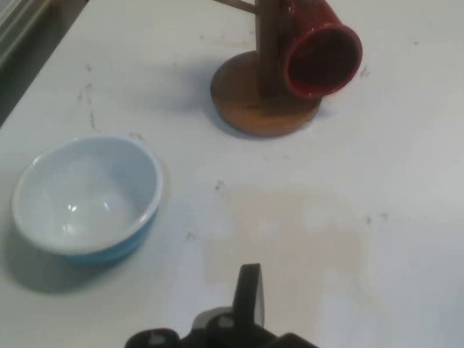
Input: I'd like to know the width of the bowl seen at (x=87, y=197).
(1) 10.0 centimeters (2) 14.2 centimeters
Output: (2)
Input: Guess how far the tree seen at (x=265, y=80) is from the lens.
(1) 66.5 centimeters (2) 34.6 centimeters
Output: (1)
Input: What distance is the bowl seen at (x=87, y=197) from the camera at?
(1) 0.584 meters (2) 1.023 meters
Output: (1)
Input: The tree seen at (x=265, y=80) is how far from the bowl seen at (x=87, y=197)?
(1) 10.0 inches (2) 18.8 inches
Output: (1)
